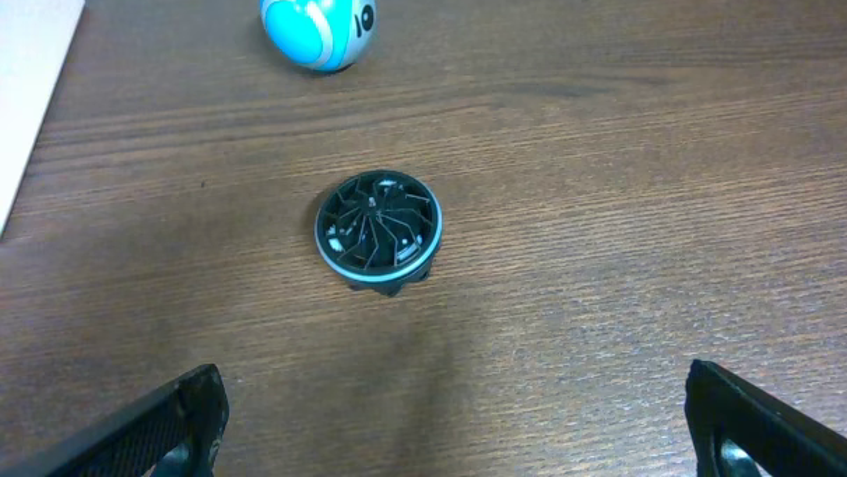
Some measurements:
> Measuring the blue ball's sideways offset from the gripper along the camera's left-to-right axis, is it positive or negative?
Negative
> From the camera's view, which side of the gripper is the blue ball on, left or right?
Left
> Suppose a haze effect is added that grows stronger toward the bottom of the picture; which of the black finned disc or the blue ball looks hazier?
The black finned disc
